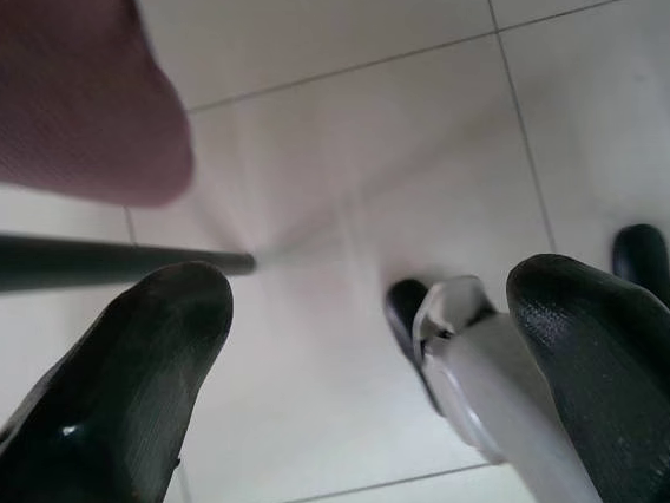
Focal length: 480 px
From the viewpoint of this photo, the point at (229,182) is 67.1cm away.
The distance between the lens and the point at (300,261) is 66.6cm.
The estimated depth of the point at (194,319) from the camera is 8.4cm.
The range from the camera to the point at (572,283) is 8.3cm.
Relative to the camera, the point at (222,106) sits at a depth of 67.0cm.
From where the picture was taken, the point at (374,324) is about 66.2cm away.
The point at (323,252) sits 66.4cm from the camera.
